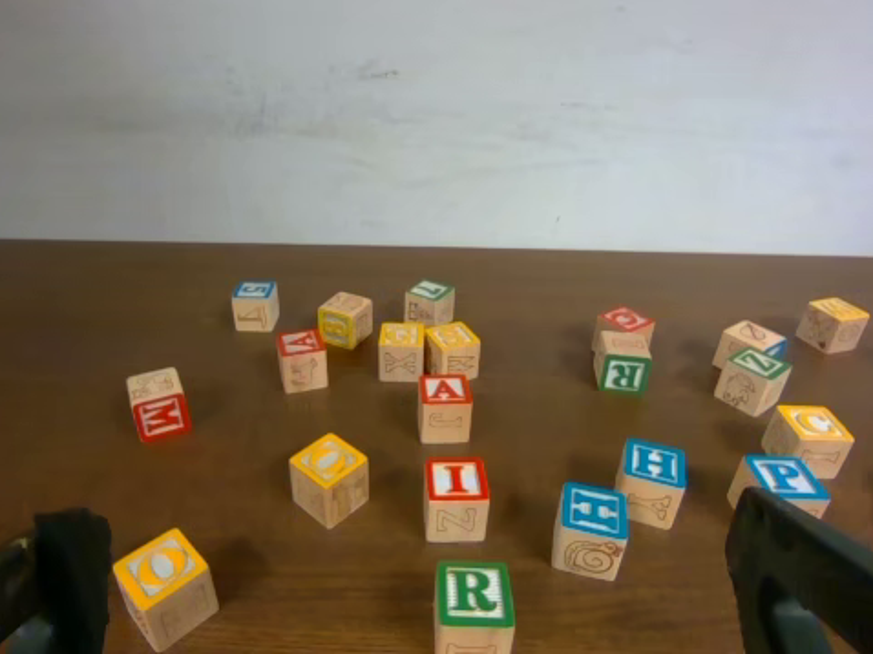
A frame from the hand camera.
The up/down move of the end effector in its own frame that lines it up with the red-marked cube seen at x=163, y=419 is 13.7 cm down.
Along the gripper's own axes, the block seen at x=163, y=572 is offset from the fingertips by 9.9 cm left, 13.1 cm down and 10.6 cm forward.
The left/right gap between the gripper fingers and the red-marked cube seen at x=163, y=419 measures 14.4 cm left.
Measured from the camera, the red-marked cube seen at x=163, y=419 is 36.0 cm away.
